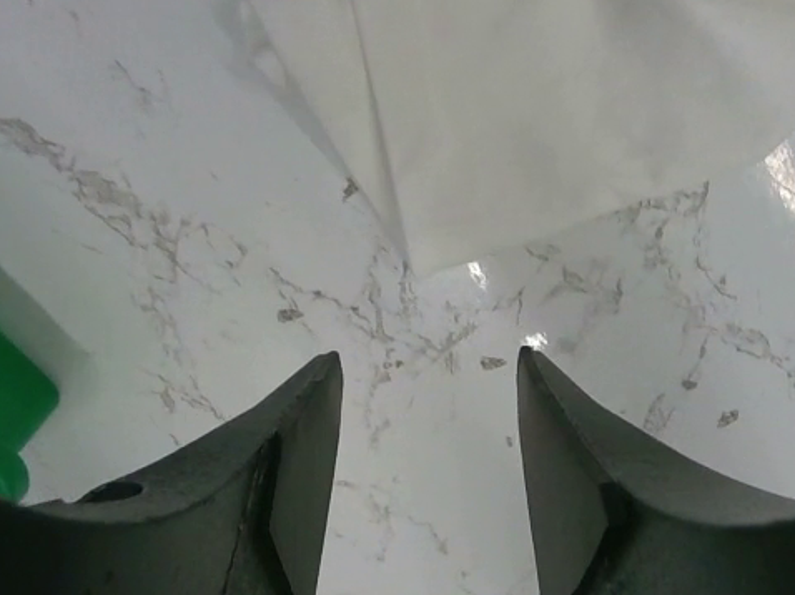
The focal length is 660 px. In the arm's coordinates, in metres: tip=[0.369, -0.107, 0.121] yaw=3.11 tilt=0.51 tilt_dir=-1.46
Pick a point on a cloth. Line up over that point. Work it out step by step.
Cloth: at (518, 93)
Where the gripper would land: (450, 231)
Error right in the picture ≈ 0.023 m
Error up in the picture ≈ 0.051 m
Picture right, in the arm's axes = (cos(yaw), sin(yaw)) = (cos(3.11), sin(3.11)) = (-1.000, 0.032)
Picture up, in the arm's axes = (-sin(yaw), cos(yaw)) = (-0.032, -1.000)
Move = error right * picture right + error up * picture up = 0.023 * (-1.000, 0.032) + 0.051 * (-0.032, -1.000) = (-0.025, -0.050) m
Target = tip + move = (0.369, -0.107) + (-0.025, -0.050) = (0.344, -0.157) m
Distance to move = sqrt((-0.025)^2 + (-0.050)^2) = 0.056 m
Already lined up (within 0.02 m)? 0.056 >= 0.02, so no
